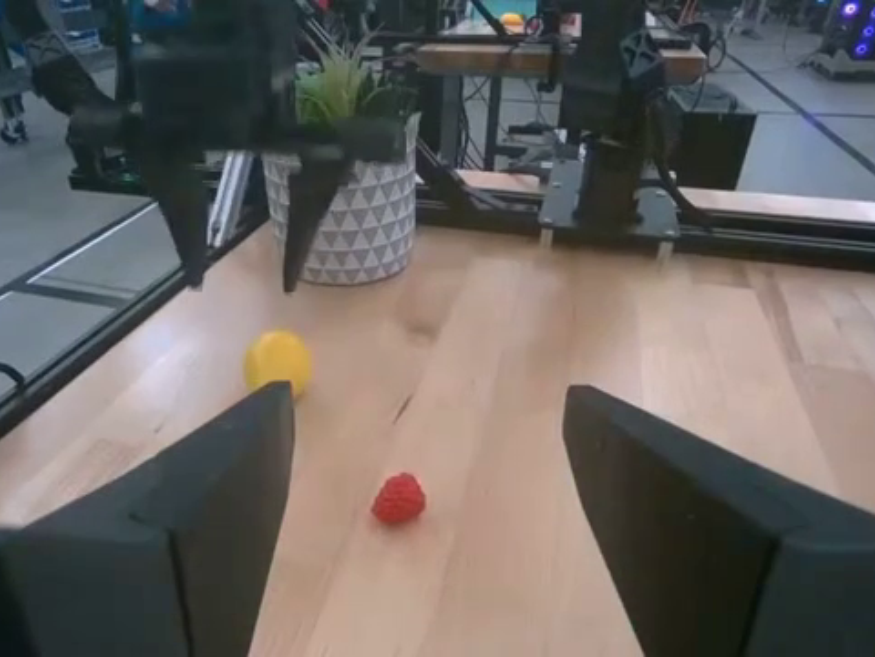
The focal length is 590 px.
- Rotate the picture 90 degrees clockwise: which edge, top or bottom, is the lemon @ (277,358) now closer to?
= top
- After turning the picture upside down, would the red berry end up nearer the top edge than the lemon?
= yes
